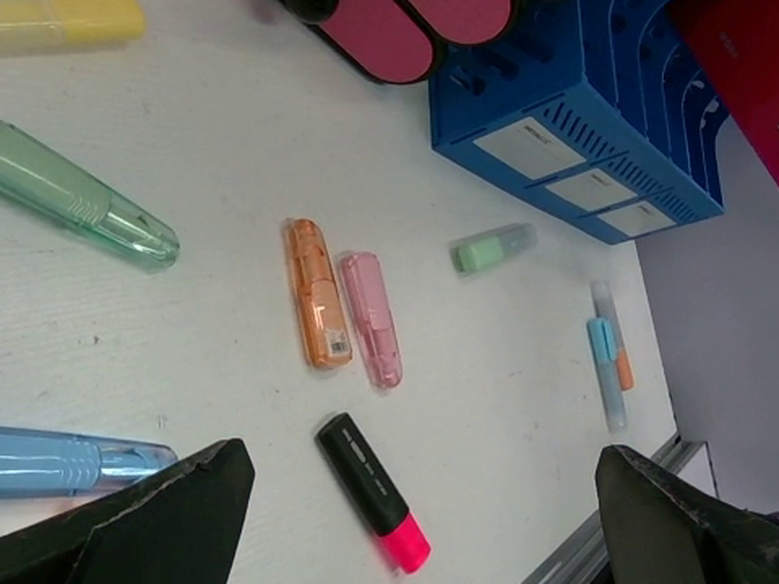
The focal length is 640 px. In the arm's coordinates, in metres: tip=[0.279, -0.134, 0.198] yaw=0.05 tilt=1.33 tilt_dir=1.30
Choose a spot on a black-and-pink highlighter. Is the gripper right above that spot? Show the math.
Black-and-pink highlighter: at (372, 493)
Going straight down, the gripper lands at: (85, 504)
Error right in the picture ~ 0.150 m
Error up in the picture ~ 0.018 m
Picture right, in the arm's axes = (cos(yaw), sin(yaw)) = (cos(0.05), sin(0.05)) = (0.999, 0.050)
Picture up, in the arm's axes = (-sin(yaw), cos(yaw)) = (-0.050, 0.999)
Move = error right * picture right + error up * picture up = 0.150 * (0.999, 0.050) + 0.018 * (-0.050, 0.999) = (0.149, 0.025) m
New position = tip + move = (0.279, -0.134) + (0.149, 0.025) = (0.428, -0.109) m
Length of the move = sqrt(0.149**2 + 0.025**2) = 0.151 m
Lined up (within 0.02 m)? 0.151 >= 0.02, so no
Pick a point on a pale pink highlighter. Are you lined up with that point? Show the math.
Pale pink highlighter: at (372, 320)
Going straight down, the gripper lands at: (85, 504)
Error right in the picture ~ 0.142 m
Error up in the picture ~ 0.122 m
Picture right, in the arm's axes = (cos(yaw), sin(yaw)) = (cos(0.05), sin(0.05)) = (0.999, 0.050)
Picture up, in the arm's axes = (-sin(yaw), cos(yaw)) = (-0.050, 0.999)
Move = error right * picture right + error up * picture up = 0.142 * (0.999, 0.050) + 0.122 * (-0.050, 0.999) = (0.136, 0.129) m
New position = tip + move = (0.279, -0.134) + (0.136, 0.129) = (0.415, -0.005) m
Length of the move = sqrt(0.136**2 + 0.129**2) = 0.187 m
Lined up (within 0.02 m)? 0.187 >= 0.02, so no
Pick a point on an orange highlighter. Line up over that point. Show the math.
Orange highlighter: at (315, 292)
Going straight down, the gripper lands at: (85, 504)
Error right in the picture ~ 0.097 m
Error up in the picture ~ 0.124 m
Picture right, in the arm's axes = (cos(yaw), sin(yaw)) = (cos(0.05), sin(0.05)) = (0.999, 0.050)
Picture up, in the arm's axes = (-sin(yaw), cos(yaw)) = (-0.050, 0.999)
Move = error right * picture right + error up * picture up = 0.097 * (0.999, 0.050) + 0.124 * (-0.050, 0.999) = (0.091, 0.129) m
New position = tip + move = (0.279, -0.134) + (0.091, 0.129) = (0.370, -0.005) m
Length of the move = sqrt(0.091**2 + 0.129**2) = 0.158 m
Lined up to begin with (within 0.02 m)? 0.158 >= 0.02, so no
